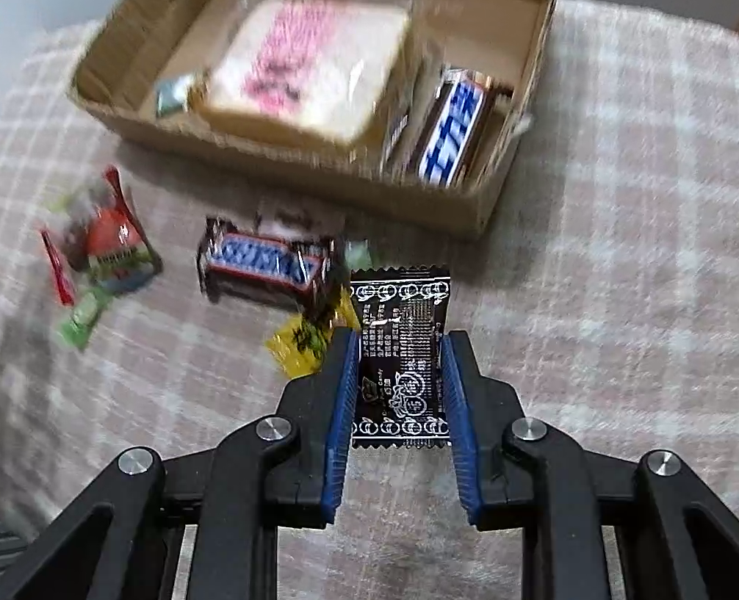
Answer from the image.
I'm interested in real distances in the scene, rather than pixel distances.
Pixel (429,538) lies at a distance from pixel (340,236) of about 14.9 cm.
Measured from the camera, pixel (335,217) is 22.0 cm away.
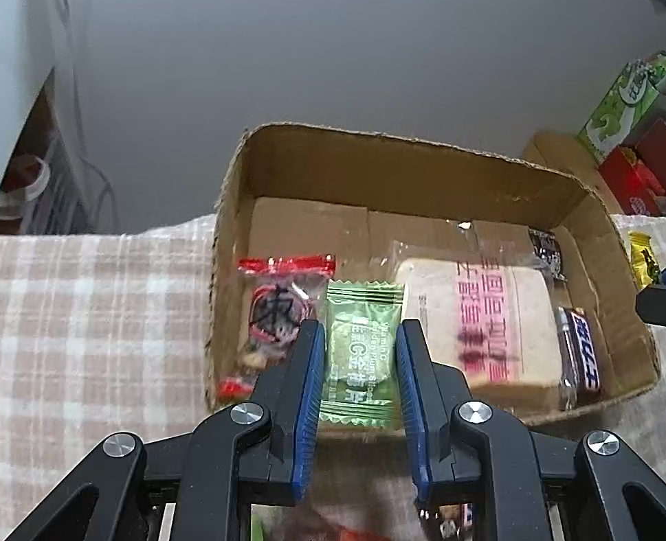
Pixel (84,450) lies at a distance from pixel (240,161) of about 18.4 cm.
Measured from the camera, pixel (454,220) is 30.4 cm away.
